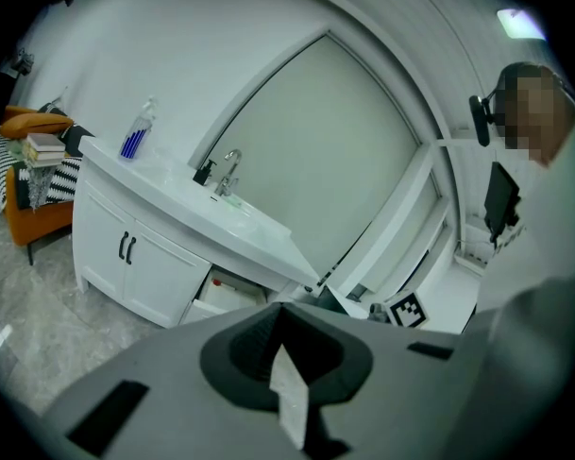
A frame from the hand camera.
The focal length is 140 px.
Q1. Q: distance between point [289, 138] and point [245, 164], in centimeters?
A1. ~36.7 centimeters

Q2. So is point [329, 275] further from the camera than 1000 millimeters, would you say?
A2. Yes

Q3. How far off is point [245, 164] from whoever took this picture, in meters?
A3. ~0.909 meters

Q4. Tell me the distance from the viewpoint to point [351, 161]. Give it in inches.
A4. ~42.8 inches

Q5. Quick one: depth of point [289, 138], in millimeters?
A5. ~916 millimeters

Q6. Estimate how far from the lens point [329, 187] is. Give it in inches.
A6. ~44.1 inches

